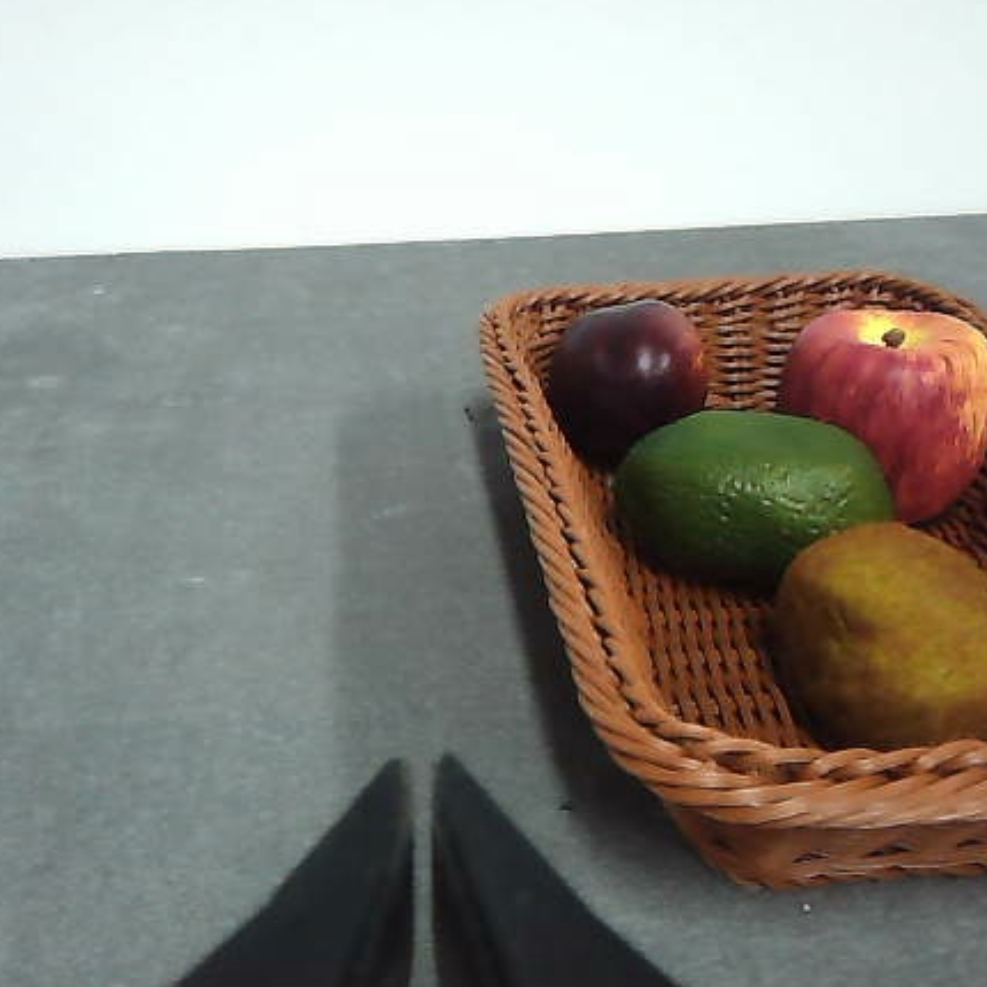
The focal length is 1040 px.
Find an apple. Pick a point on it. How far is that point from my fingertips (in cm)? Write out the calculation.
Where the fingertips would meet: pixel (432, 788), depth ≈ 12.3 cm
Apple: pixel (903, 377), depth ≈ 33.2 cm
Forward = object depth − fingertip depth = 33.2 − 12.3 = 20.9 cm
Right of the fingertips ≈ 15.1 cm
Down from the fingertips ≈ -8.1 cm
Straight-line distance = √(forward² + right² + down²) = √(20.9² + 15.1² + (-8.1)²) = 27.0 cm
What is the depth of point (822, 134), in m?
0.685
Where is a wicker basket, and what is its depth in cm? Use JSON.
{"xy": [724, 703], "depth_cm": 29.6}
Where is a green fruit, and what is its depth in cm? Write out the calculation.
Location: (724, 492)
Edge pixels: (645, 545), (845, 433)
Apparent size = √((845 − 645)² + (545 − 433)²) = 229 px
Physical size ≈ 6.9 cm
Depth = focal length × physical size ÷ apparent size = 1040 × 6.9 ÷ 229 = 31.3 cm
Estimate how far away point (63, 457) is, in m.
0.448
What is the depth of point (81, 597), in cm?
36.1
